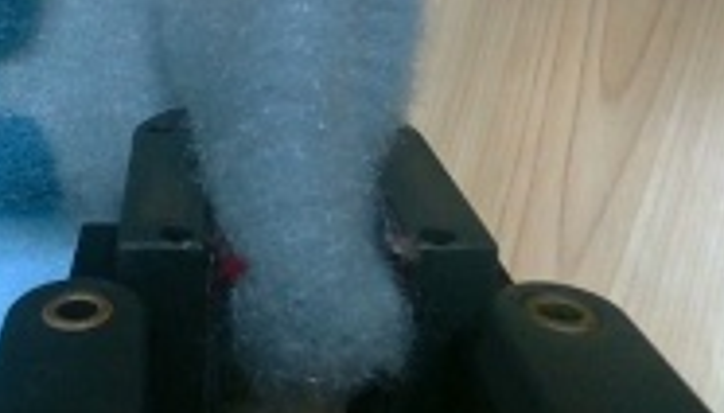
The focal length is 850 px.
pixel (636, 305) behind the shark located at (107, 72) (depth) (meters):
0.121
the shark located at (107, 72) to pixel (550, 169) dist (meters):
0.156
Distance (pixel (648, 161), pixel (714, 75)) (meters):
0.030
camera depth of pixel (550, 169) (meters):
0.234
